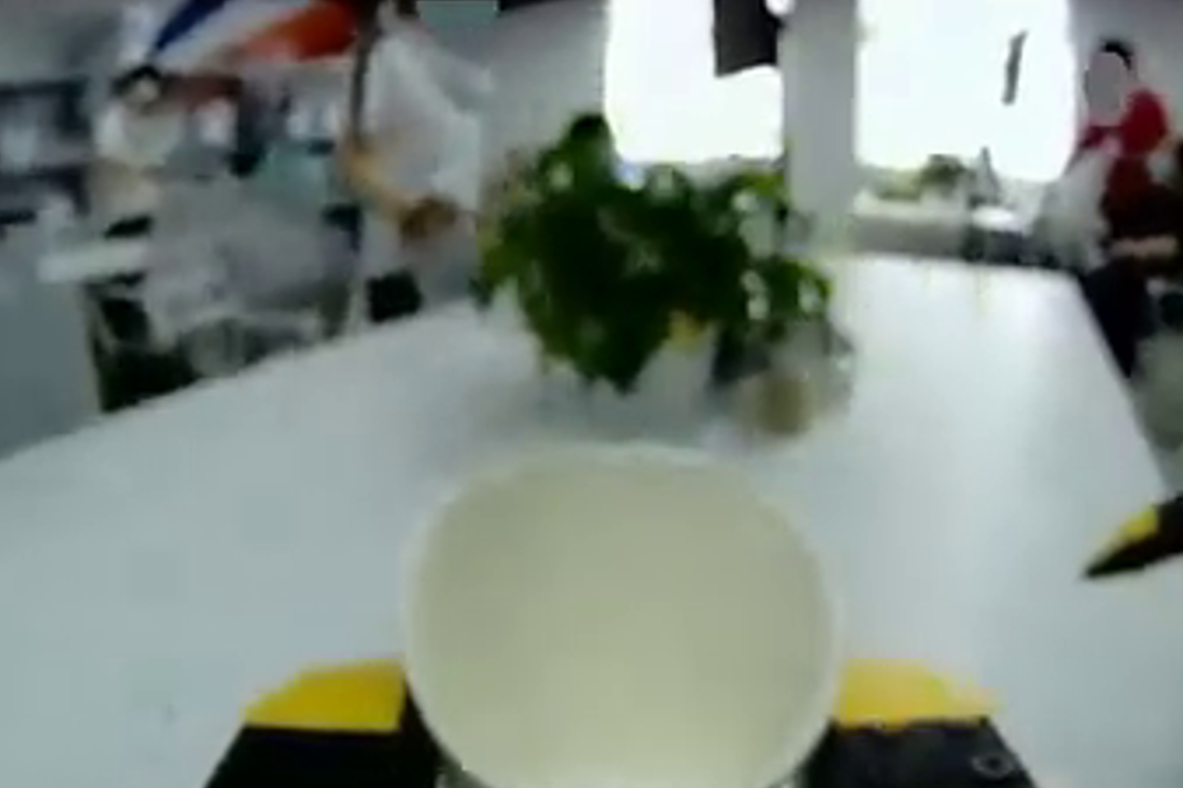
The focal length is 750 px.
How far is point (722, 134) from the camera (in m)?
5.041
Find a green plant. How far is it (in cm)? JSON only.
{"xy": [624, 260], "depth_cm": 69.7}
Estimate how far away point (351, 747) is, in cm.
8.3
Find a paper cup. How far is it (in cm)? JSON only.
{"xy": [624, 621], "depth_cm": 12.0}
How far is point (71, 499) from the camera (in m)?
0.630
